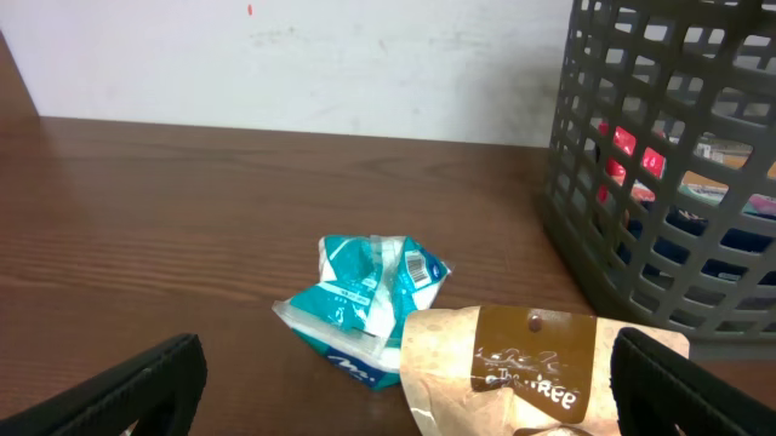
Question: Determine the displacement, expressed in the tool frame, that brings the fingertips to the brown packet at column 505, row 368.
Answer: 6.7 centimeters right; 10.6 centimeters down; 9.5 centimeters forward

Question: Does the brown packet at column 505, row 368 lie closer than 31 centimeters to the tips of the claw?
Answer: Yes

